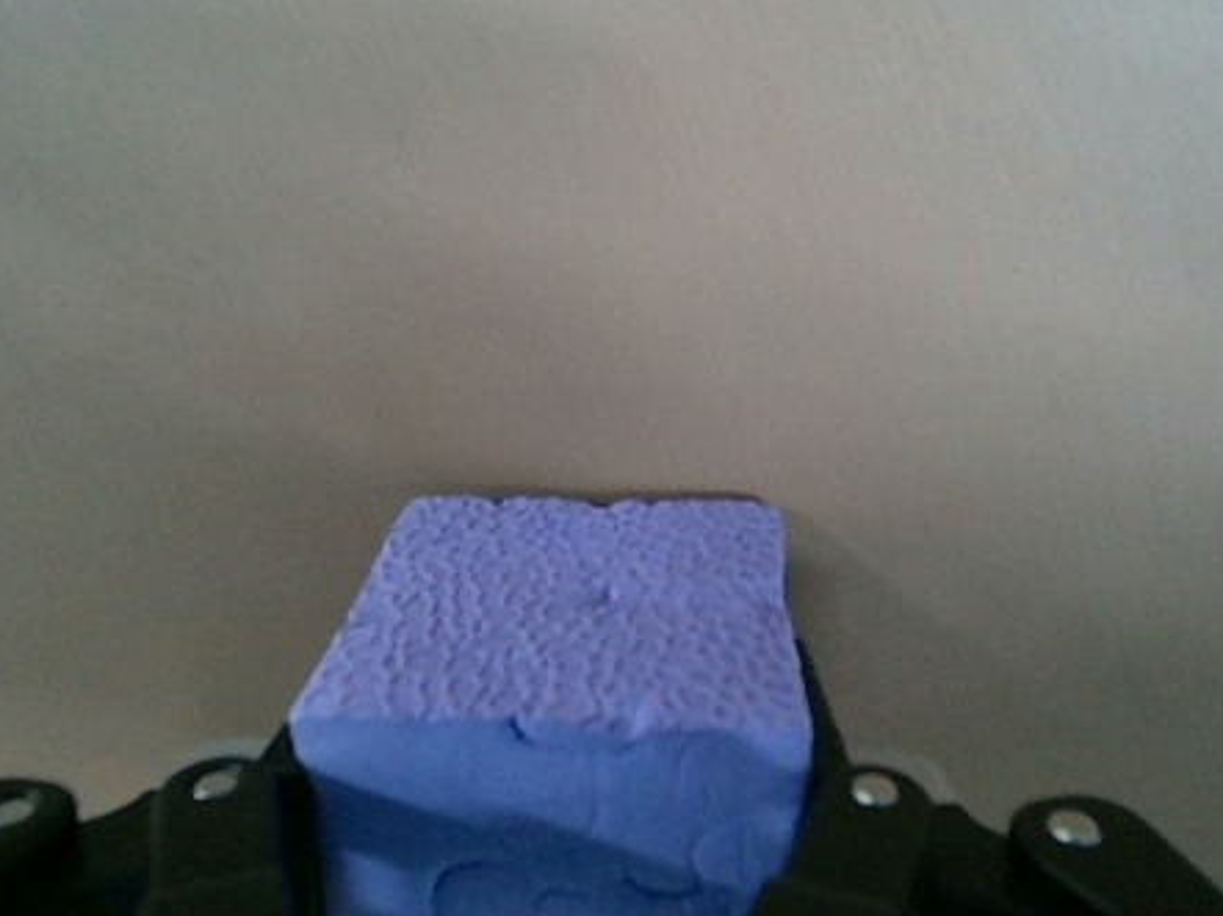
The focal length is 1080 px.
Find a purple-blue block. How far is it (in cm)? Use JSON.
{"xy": [554, 734], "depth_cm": 11.0}
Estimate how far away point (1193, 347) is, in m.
0.16
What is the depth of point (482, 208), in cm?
16.2
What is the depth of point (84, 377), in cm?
17.3
